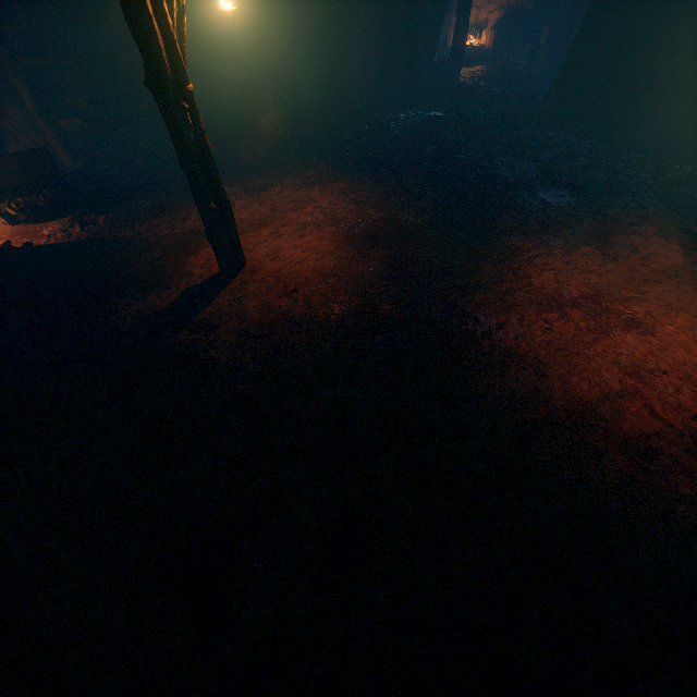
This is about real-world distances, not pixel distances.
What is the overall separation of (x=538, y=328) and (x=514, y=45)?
62.9ft

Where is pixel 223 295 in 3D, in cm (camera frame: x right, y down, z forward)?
(-231, -98, 645)

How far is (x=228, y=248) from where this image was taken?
21.1 feet

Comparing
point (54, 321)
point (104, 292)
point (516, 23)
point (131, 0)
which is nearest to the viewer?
point (131, 0)

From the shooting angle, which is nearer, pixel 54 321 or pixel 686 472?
pixel 686 472

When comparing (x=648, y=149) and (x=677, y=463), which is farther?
(x=648, y=149)

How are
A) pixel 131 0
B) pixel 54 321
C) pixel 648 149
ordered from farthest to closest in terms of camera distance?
pixel 648 149, pixel 54 321, pixel 131 0

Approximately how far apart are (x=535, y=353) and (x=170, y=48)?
21.1 ft

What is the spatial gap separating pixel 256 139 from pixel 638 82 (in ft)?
34.9

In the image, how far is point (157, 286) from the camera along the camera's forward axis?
6.69 metres

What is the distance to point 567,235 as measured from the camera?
7316mm

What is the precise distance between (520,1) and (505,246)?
17556 mm

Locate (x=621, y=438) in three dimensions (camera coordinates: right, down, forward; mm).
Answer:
(3477, 1145, 4441)

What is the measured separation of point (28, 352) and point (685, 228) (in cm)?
1255

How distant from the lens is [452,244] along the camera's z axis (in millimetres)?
7219

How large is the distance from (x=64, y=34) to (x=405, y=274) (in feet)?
38.0

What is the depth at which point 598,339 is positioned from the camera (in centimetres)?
545

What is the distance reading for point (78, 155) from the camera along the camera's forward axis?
34.7ft

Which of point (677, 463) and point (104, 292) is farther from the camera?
point (104, 292)

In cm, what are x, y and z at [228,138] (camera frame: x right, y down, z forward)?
(-357, -622, 1034)

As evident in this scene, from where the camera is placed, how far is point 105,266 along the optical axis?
7.11 meters

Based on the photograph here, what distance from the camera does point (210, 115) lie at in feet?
32.9

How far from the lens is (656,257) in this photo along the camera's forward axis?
6.68 meters
